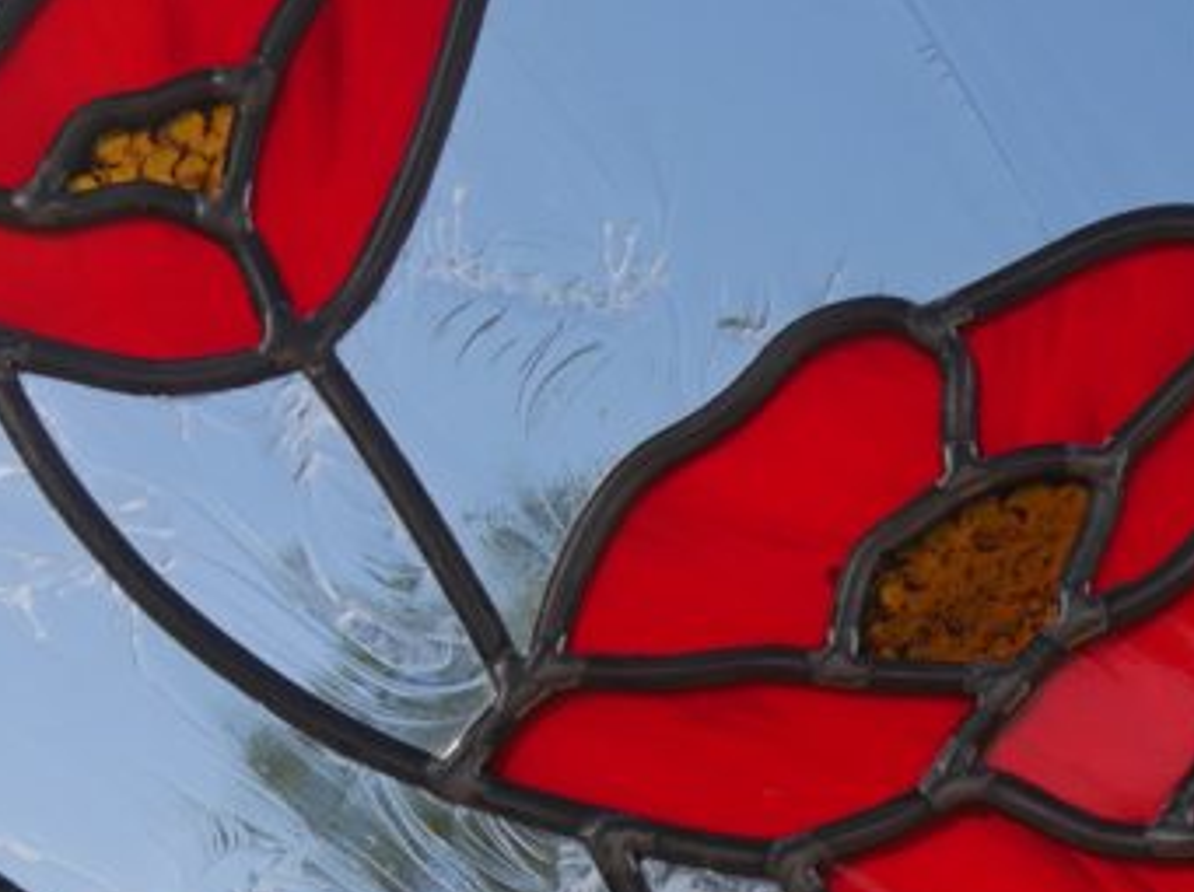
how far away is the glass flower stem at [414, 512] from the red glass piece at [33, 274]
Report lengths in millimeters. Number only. 65
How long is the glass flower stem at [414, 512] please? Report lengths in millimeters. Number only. 53
